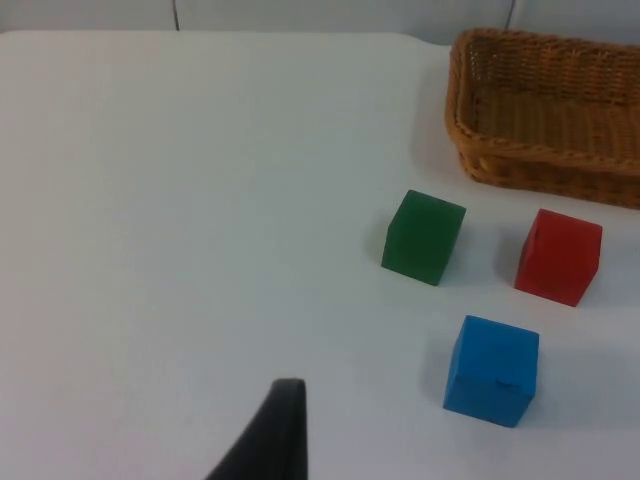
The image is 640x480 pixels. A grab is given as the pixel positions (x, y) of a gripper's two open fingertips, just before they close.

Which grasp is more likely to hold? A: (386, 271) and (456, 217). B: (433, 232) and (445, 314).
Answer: A

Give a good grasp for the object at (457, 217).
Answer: [[381, 228], [464, 258]]

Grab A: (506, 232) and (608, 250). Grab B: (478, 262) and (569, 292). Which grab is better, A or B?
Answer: A

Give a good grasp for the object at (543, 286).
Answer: [[510, 248], [600, 275]]

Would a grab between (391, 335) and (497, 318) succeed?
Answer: No

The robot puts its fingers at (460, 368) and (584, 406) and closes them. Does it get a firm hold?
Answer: No

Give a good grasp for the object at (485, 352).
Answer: [[435, 361], [540, 390]]

